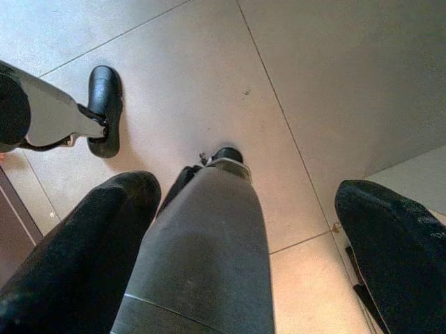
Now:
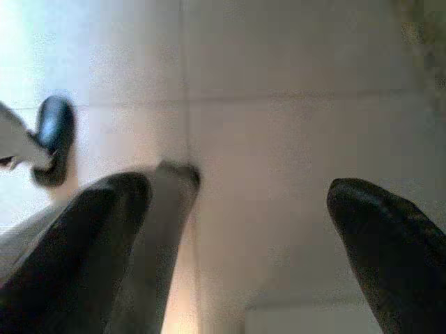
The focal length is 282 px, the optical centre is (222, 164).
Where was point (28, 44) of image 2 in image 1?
out of view
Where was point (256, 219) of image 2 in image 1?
[321, 72]
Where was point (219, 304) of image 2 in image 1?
[312, 178]
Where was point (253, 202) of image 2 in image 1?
[311, 55]
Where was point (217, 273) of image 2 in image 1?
[299, 145]
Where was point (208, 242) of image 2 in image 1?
[279, 116]
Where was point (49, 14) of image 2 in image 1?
out of view
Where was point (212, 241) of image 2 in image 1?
[283, 113]
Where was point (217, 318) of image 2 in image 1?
[314, 194]
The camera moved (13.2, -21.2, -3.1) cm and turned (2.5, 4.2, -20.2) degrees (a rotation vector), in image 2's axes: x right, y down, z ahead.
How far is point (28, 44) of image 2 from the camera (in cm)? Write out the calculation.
In image 1: out of view, so can't triangulate
Depth ≈ 58.9 cm
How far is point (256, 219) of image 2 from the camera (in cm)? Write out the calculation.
In image 1: (321, 72)
Lens distortion: small
Without the rotation = (321, 72) rotated by (-2.5, -4.2, 20.2) degrees = (320, 122)
Shift in y = 122 - 219 = -97 px
Pixels from centre = 122 - 164 = -42 px
Depth = (focal length × move down - pixels from centre × move ahead) / shift = (282 × (-21.2) - (-42) × (-3.1)) / (-97) = (-5978.4 - 130.2) / (-97) = -6108.6 / (-97) = 63.0 cm
